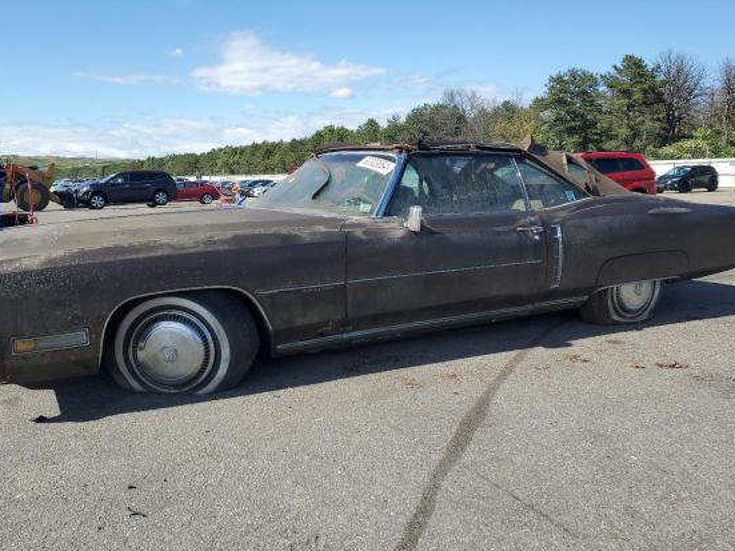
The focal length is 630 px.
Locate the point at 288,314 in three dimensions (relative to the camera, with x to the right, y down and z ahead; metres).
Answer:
(-0.43, 0.21, 3.46)

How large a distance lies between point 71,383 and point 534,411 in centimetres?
259

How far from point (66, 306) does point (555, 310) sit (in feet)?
10.4

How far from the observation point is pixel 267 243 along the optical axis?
3.45 meters

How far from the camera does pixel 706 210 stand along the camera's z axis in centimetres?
506

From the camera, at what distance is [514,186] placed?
4.42 metres

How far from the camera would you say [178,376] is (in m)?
3.36

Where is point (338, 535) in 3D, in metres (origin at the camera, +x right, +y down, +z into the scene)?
(-0.10, 0.89, 2.16)

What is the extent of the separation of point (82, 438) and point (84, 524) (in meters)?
0.77

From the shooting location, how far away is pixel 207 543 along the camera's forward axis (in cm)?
211

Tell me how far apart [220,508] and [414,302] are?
6.04 feet

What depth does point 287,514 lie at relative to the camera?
229cm

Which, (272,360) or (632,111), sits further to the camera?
(632,111)

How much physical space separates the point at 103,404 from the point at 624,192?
4010 millimetres

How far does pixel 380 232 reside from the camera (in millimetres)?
3734

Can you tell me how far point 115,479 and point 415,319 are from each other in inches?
77.2

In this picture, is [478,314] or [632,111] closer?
[478,314]

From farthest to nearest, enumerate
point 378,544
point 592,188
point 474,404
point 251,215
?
1. point 592,188
2. point 251,215
3. point 474,404
4. point 378,544

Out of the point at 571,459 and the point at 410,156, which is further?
the point at 410,156

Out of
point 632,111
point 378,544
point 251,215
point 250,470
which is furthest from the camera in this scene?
point 632,111

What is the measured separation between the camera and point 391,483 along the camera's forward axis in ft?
8.18

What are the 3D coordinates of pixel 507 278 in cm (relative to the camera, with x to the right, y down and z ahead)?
(91, 2, 412)

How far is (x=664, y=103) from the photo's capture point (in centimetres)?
5501
